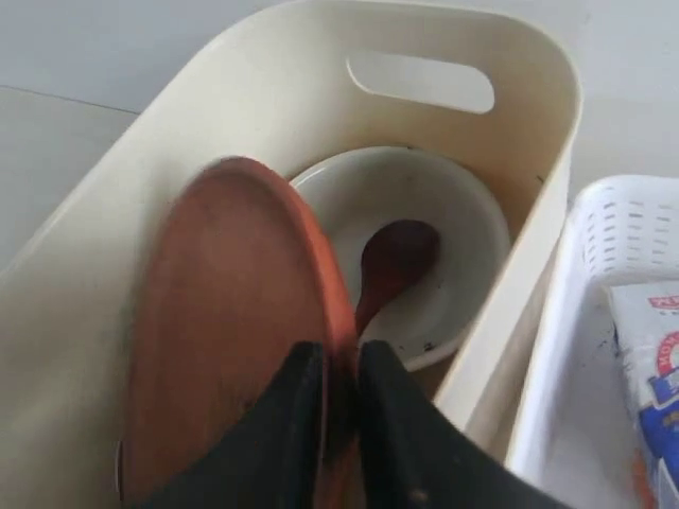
The depth of the dark wooden spoon @ (x=395, y=260) is twenty-eight centimetres.
Judging by eye, the white bowl @ (x=467, y=223) is twenty-seven centimetres from the camera.
Judging by eye, the bin @ (x=530, y=139) is twenty-two centimetres from the camera.
The direct distance between the dark wooden spoon @ (x=395, y=260) and the white bowl @ (x=467, y=223) works out to four centimetres.
